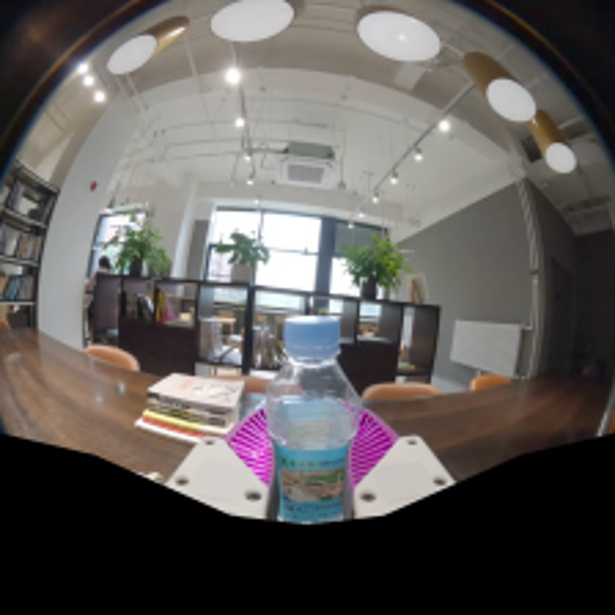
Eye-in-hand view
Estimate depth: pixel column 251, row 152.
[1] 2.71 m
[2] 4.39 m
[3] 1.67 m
1

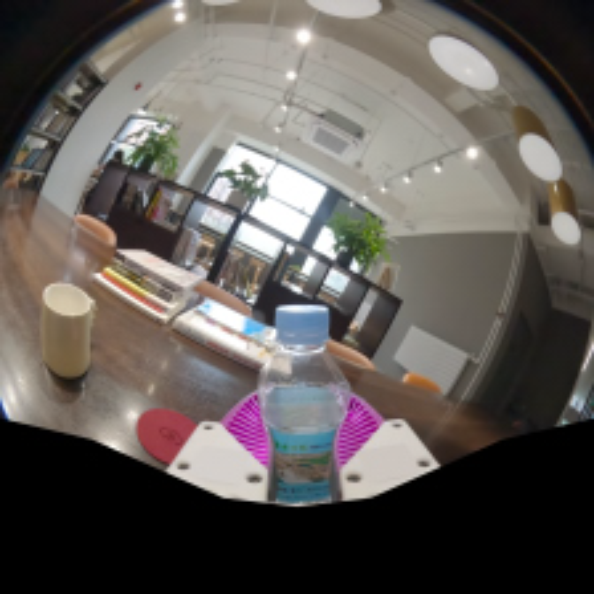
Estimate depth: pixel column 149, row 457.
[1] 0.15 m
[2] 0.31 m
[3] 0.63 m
1

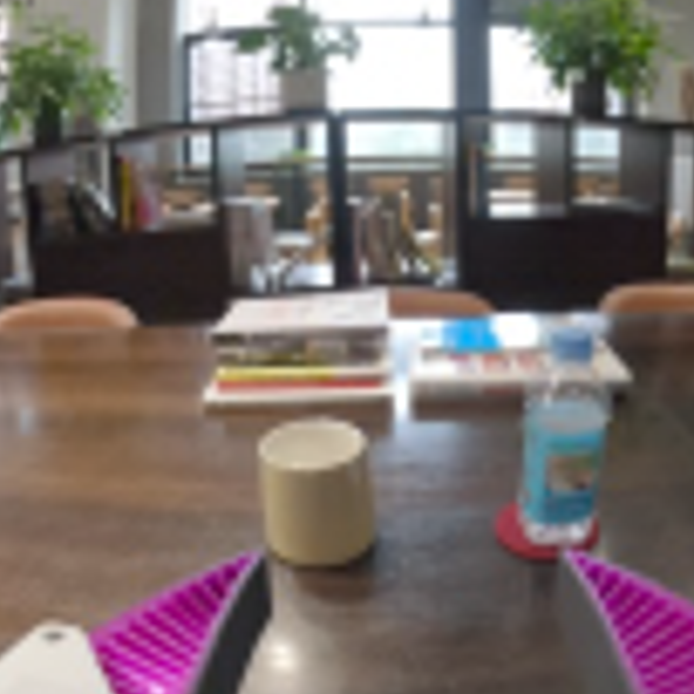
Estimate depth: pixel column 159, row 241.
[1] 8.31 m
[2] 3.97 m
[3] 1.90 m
3

